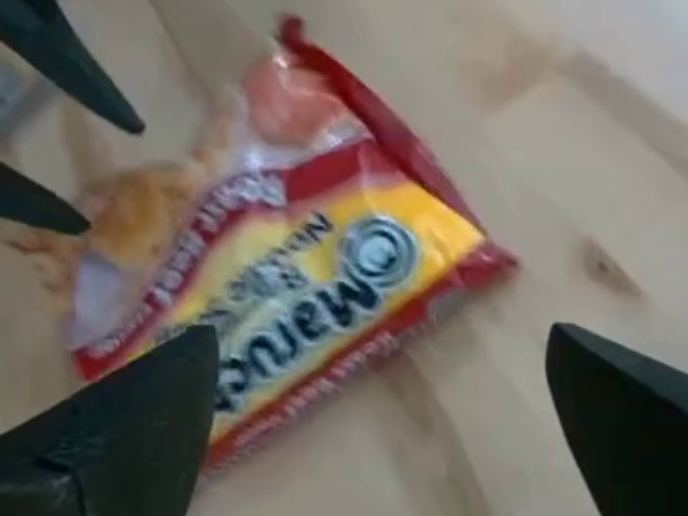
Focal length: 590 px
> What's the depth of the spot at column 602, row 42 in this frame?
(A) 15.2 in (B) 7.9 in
(B)
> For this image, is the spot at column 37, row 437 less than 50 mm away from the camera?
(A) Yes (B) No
(B)
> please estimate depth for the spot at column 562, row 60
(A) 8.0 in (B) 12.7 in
(A)
